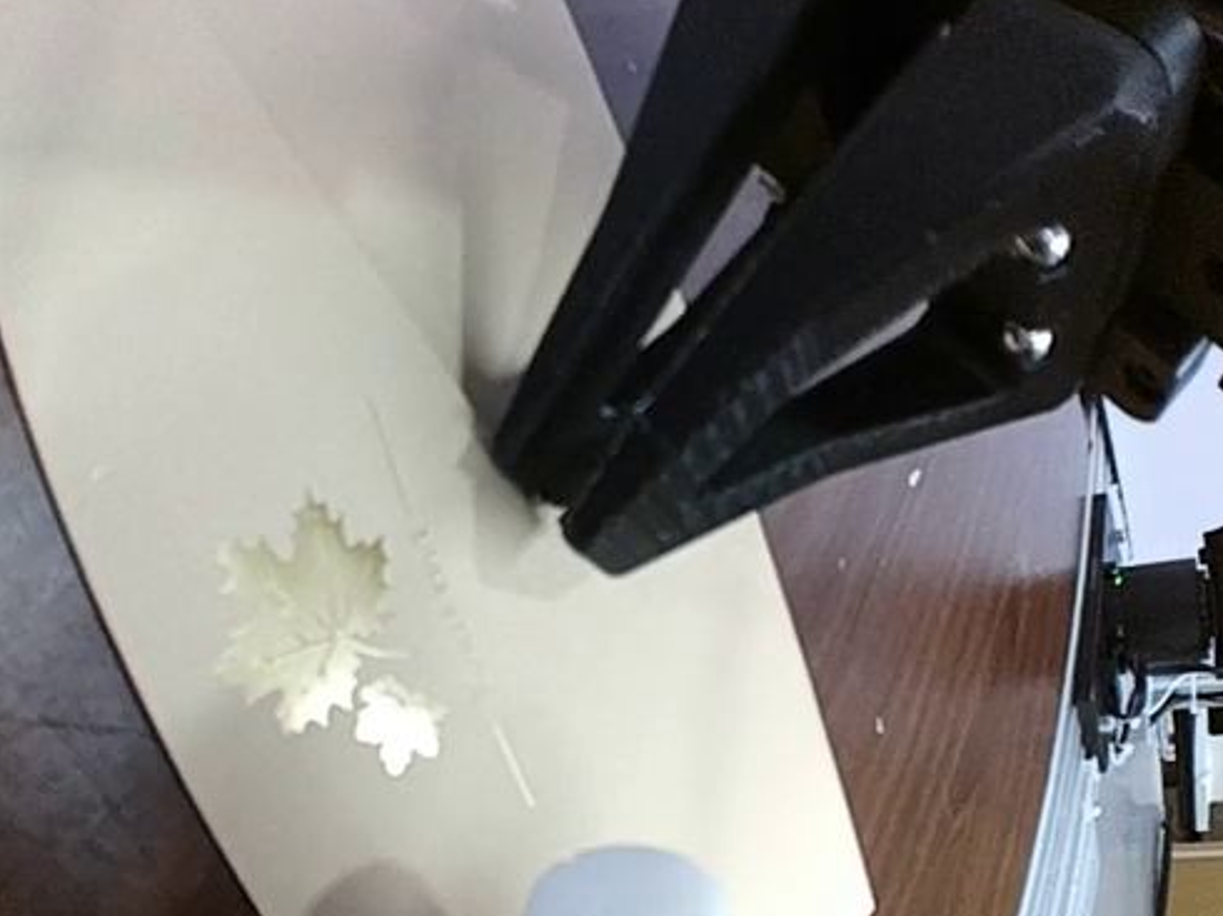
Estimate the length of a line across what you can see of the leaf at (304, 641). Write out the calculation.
Actual size: about 2.4 cm
Edges: (304, 507), (304, 730)
Size in the image = 730 - 507 = 223 px
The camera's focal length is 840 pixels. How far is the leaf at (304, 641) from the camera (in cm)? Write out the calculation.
Depth = focal length * actual size / size in the image = 840 * 2.4 / 223 = 9.0 cm
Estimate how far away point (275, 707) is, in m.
0.081
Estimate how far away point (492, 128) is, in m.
0.116
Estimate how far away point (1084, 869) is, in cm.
36.7
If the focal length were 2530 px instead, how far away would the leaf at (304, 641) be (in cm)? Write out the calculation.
Depth = focal length * actual size / size in the image = 2530 * 2.4 / 223 = 27.2 cm
